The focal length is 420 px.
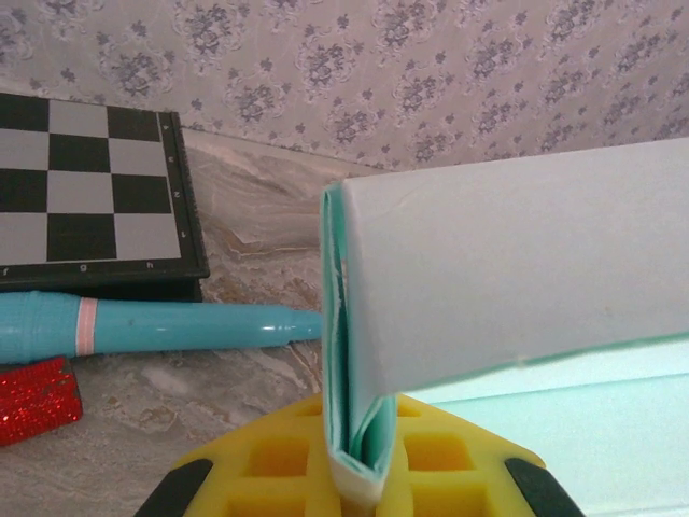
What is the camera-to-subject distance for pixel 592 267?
2.27 inches

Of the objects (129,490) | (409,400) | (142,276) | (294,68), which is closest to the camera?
(409,400)

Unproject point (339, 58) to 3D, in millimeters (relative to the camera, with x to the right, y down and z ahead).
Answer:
(-10, -205, 431)

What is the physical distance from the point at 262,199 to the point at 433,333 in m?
0.390

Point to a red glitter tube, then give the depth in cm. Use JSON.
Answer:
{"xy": [38, 401], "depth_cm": 22.5}

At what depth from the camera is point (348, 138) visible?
20.37 inches

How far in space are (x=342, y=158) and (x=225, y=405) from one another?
344mm

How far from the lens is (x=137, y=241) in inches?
11.69

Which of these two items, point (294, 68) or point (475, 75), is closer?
point (294, 68)

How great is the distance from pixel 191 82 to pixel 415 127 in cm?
26.1

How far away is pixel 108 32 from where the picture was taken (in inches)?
14.59

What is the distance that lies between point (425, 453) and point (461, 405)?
0.070 m

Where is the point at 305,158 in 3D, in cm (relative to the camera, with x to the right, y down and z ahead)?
(-5.2, -11.7, 49.3)

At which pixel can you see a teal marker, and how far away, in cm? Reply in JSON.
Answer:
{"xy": [162, 326], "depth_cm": 27.9}

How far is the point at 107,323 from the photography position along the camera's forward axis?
0.261 metres

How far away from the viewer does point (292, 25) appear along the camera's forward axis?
1.297 ft

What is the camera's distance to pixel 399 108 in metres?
0.495

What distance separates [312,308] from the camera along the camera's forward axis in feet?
1.226

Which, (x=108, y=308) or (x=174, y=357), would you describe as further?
(x=174, y=357)
